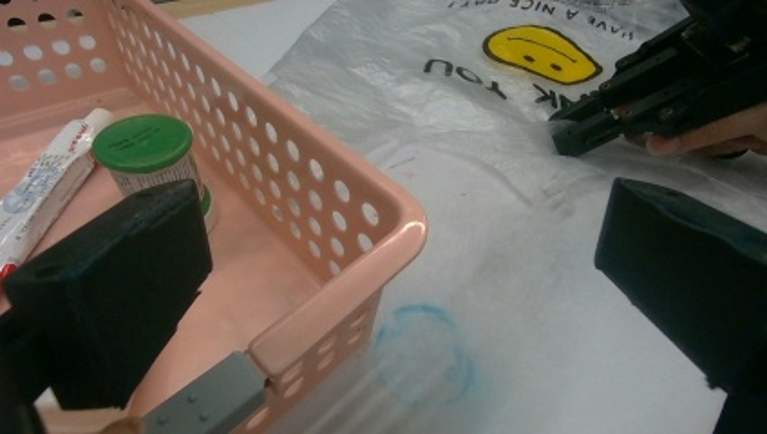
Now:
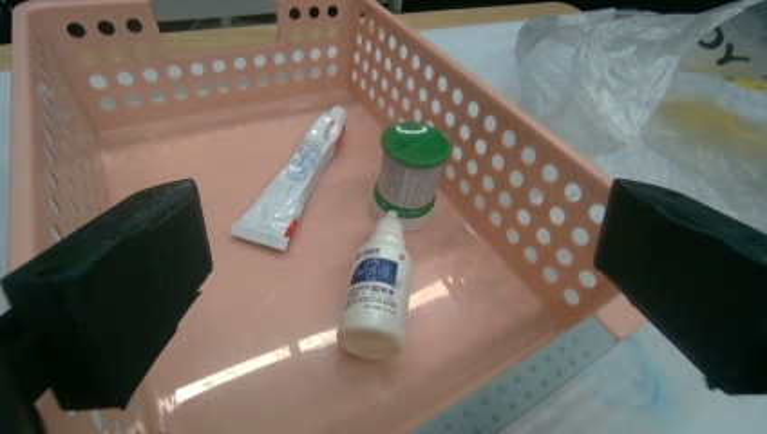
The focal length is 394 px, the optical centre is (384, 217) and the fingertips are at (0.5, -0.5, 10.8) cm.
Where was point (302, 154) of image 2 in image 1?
[33, 176]
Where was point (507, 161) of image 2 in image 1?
[261, 145]
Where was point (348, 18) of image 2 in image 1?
[93, 0]
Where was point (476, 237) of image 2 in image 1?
[271, 237]
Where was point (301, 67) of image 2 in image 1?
[46, 66]
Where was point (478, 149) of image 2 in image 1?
[237, 135]
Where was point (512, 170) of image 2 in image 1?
[267, 154]
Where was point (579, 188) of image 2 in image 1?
[321, 166]
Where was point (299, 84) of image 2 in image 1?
[52, 87]
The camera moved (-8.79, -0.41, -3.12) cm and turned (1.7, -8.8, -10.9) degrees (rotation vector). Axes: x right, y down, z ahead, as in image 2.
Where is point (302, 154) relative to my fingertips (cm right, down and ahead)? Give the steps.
Match in image 1: (33, 176)
Lens distortion: small
Corrected for the turn = (33, 176) rotated by (-1.7, 8.8, 10.9) degrees = (141, 139)
Shift in x = 141 - 302 = -161 px
Pixels from centre = 141 - 384 = -243 px
Depth = (focal length * move right - pixels from centre * move ahead) / shift = (394 * (-8.79) - (-243) * (-3.12)) / (-161) = (-3463.26 - 758.16) / (-161) = -4221.42 / (-161) = 26.2 cm
Right of the camera = (x - centre x) * depth / focal length = (302 - 384) * 26.2 / 394 = -5.5 cm
Down from the camera = (y - centre y) * depth / focal length = (154 - 217) * 26.2 / 394 = -4.2 cm
From the fingertips = (right, down, depth) - fingertips = (-5.5, -4.2, 26.2) - (0.5, -0.5, 10.8) = (-6.0, -3.7, 15.4) cm
Would the fingertips close on that exact spot? no
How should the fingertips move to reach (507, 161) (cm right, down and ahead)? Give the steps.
Match in image 1: (261, 145)
Lens distortion: small
Corrected for the turn = (261, 145) rotated by (-1.7, 8.8, 10.9) degrees = (339, 144)
Shift in x = 339 - 507 = -168 px
Pixels from centre = 339 - 384 = -45 px
Depth = (focal length * move right - pixels from centre * move ahead) / shift = (394 * (-8.79) - (-45) * (-3.12)) / (-168) = (-3463.26 - 140.4) / (-168) = -3603.66 / (-168) = 21.5 cm
Right of the camera = (x - centre x) * depth / focal length = (507 - 384) * 21.5 / 394 = 6.7 cm
Down from the camera = (y - centre y) * depth / focal length = (161 - 217) * 21.5 / 394 = -3.1 cm
From the fingertips = (right, down, depth) - fingertips = (6.7, -3.1, 21.5) - (0.5, -0.5, 10.8) = (6.2, -2.6, 10.7) cm
Would the fingertips close on that exact spot? no
